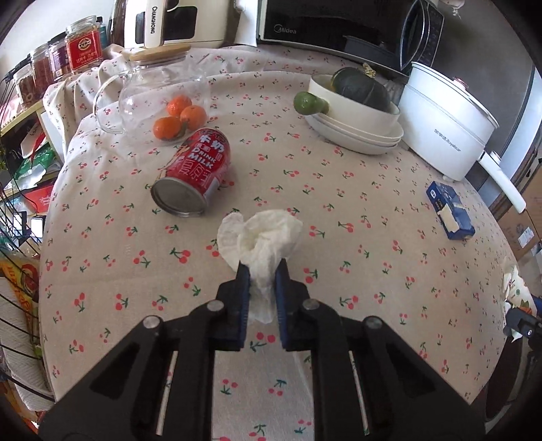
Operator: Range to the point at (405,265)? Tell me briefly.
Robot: About 0.171 m from the camera.
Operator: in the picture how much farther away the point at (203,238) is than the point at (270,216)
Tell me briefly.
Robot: About 0.027 m further away.
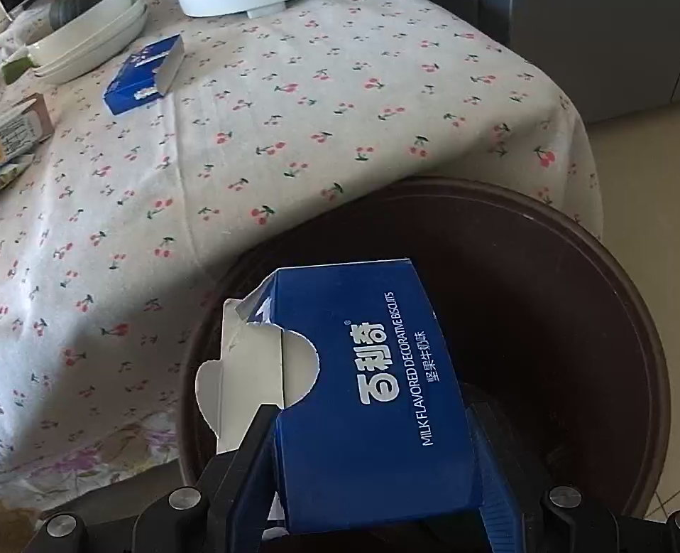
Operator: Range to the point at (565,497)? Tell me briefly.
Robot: About 0.067 m from the camera.
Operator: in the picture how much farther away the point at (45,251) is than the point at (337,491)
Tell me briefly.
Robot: About 0.164 m further away.
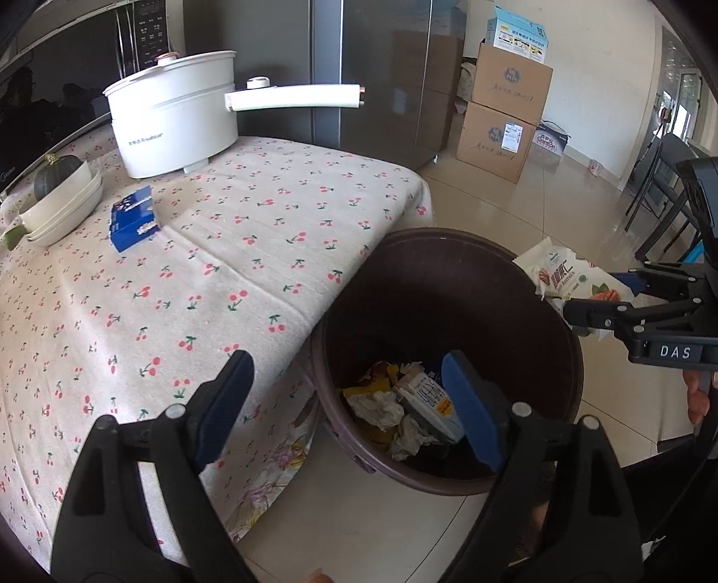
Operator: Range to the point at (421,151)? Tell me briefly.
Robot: About 0.879 m from the camera.
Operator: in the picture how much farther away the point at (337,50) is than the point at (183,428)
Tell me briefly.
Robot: About 0.292 m further away.
